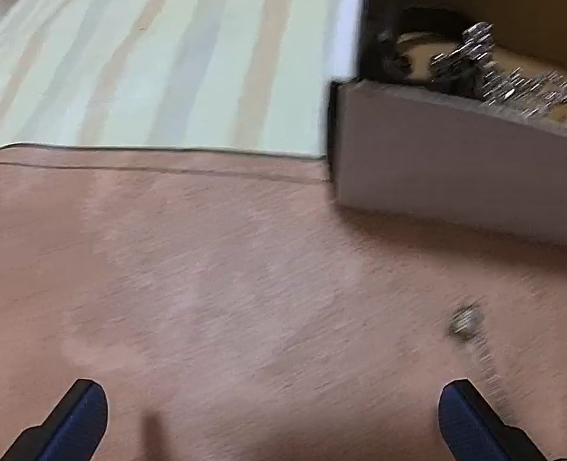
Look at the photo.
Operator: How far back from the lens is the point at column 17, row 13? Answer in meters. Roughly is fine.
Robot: About 0.25 meters.
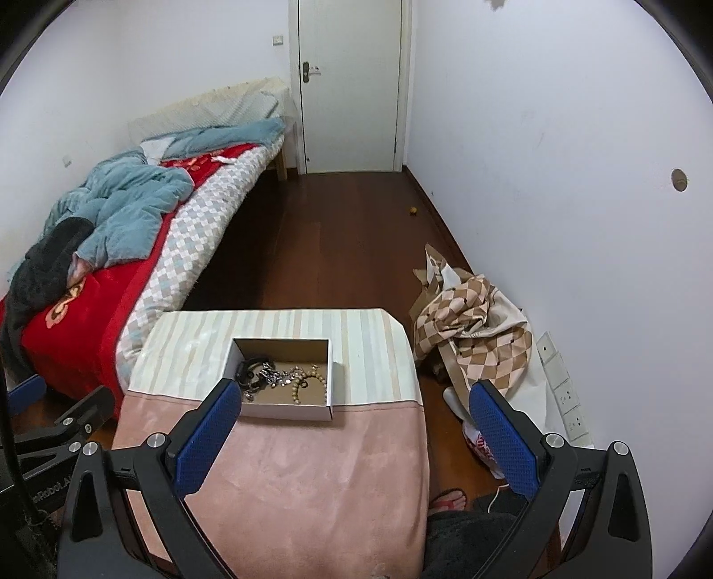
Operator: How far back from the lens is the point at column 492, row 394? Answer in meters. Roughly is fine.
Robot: About 0.09 meters.
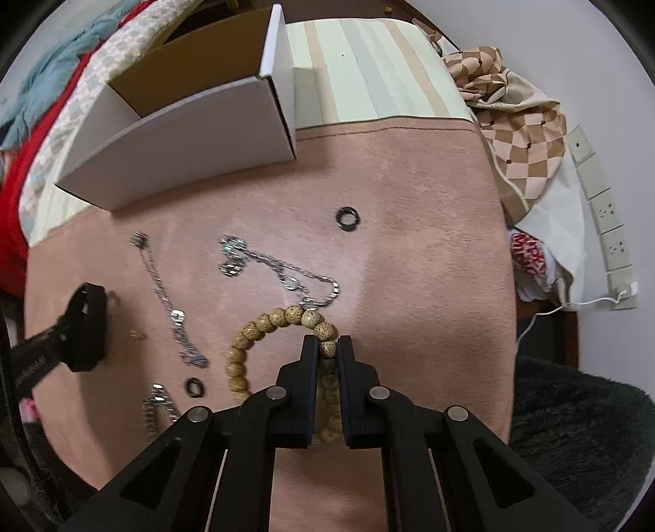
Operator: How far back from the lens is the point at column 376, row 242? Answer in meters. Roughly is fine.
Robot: About 0.14 meters.
